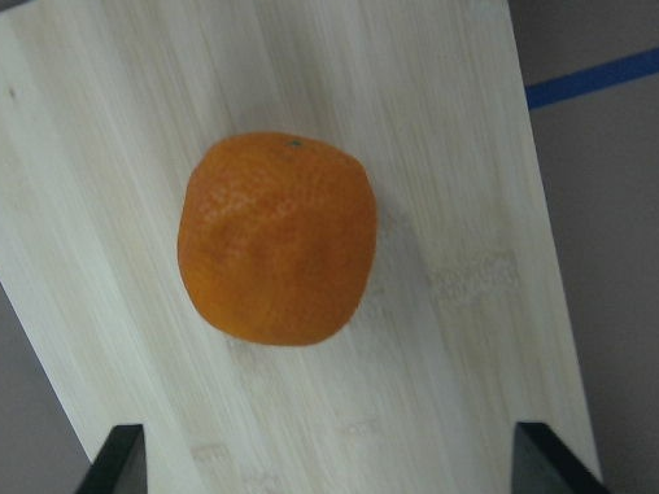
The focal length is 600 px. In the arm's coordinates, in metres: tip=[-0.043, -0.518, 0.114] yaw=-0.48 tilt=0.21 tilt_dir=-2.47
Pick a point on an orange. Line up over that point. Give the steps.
Orange: at (276, 237)
Going straight down, the gripper lands at: (327, 283)
Error right in the image ≈ -0.015 m
Error up in the image ≈ 0.045 m
Image right, in the arm's axes = (cos(yaw), sin(yaw)) = (cos(-0.48), sin(-0.48)) = (0.887, -0.462)
Image up, in the arm's axes = (-sin(yaw), cos(yaw)) = (0.462, 0.887)
Move = error right × image right + error up × image up = -0.015 × (0.887, -0.462) + 0.045 × (0.462, 0.887) = (0.007, 0.047) m
Target = tip + move = (-0.043, -0.518) + (0.007, 0.047) = (-0.036, -0.471) m
Distance to move = √(0.007² + 0.047²) = 0.048 m
Lined up before the move (within 0.02 m)? 0.048 ≥ 0.02, so no
